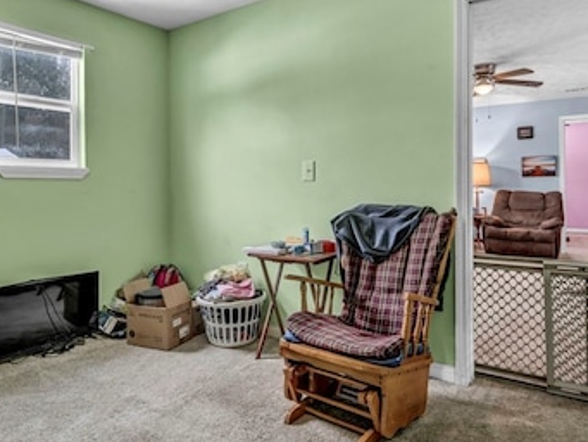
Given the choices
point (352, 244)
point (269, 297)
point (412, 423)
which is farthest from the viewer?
point (269, 297)

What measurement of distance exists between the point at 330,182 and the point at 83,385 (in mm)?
1812

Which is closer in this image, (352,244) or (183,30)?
(352,244)

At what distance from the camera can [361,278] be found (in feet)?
8.38

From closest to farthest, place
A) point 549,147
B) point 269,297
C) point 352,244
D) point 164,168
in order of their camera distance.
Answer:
point 352,244 < point 269,297 < point 164,168 < point 549,147

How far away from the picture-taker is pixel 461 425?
2.14 meters

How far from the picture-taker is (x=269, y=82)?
10.8 feet

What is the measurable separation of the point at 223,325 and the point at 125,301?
86 centimetres

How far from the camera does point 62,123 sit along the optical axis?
10.8 ft

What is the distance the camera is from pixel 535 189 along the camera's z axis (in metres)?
7.68

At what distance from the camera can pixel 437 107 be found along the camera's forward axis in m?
2.60

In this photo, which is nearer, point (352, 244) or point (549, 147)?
point (352, 244)

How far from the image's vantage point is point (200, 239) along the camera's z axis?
3.76m

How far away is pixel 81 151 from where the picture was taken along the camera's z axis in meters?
3.35

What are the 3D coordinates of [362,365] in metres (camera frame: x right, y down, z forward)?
(0.27, 0.58, 1.96)

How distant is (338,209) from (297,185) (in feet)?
1.20

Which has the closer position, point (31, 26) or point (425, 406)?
point (425, 406)

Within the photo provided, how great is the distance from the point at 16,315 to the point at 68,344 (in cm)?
38

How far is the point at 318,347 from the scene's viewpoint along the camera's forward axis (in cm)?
209

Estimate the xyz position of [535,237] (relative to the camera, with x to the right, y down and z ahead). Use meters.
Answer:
(2.87, 0.18, 5.81)

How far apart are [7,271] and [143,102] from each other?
159cm

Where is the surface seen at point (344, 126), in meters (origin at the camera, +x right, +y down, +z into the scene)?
(0.31, -0.59, 2.96)

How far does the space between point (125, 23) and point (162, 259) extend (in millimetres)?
1870
